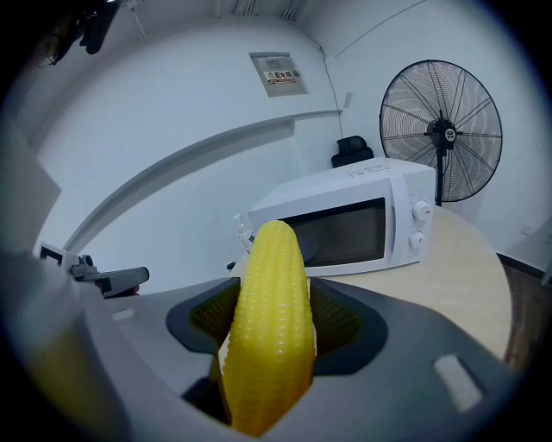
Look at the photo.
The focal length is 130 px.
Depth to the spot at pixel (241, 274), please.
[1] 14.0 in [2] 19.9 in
2
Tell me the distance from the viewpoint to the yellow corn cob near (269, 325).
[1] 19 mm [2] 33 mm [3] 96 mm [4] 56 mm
4
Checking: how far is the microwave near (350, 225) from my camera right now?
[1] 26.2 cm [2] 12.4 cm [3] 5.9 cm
1
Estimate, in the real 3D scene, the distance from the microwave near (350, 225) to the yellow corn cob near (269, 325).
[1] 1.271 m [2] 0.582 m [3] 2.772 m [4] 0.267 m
4
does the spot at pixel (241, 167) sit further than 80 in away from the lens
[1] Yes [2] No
2
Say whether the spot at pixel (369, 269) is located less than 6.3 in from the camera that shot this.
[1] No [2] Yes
1
